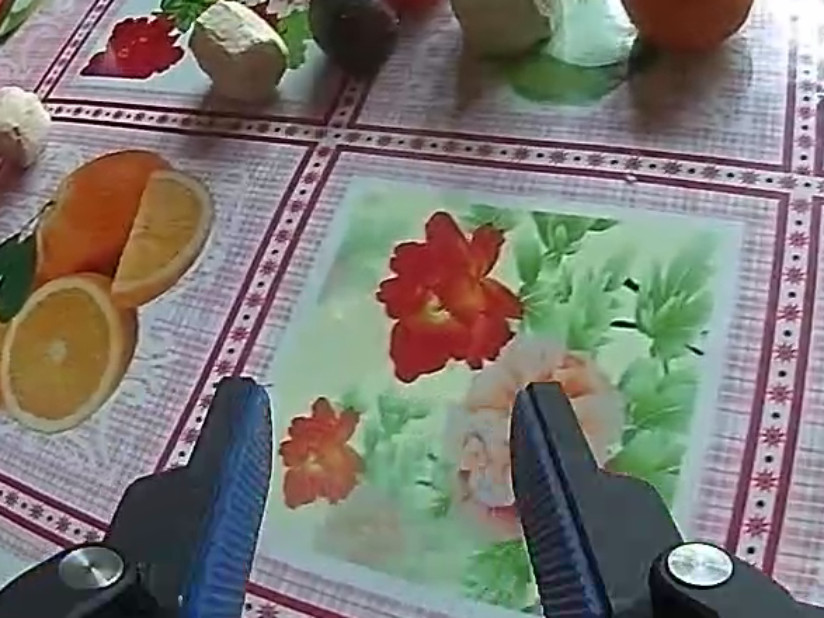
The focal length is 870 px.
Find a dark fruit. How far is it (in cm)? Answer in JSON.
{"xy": [354, 21], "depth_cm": 23.8}
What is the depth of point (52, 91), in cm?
29.3
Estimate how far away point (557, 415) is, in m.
0.110
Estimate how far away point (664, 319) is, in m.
0.176
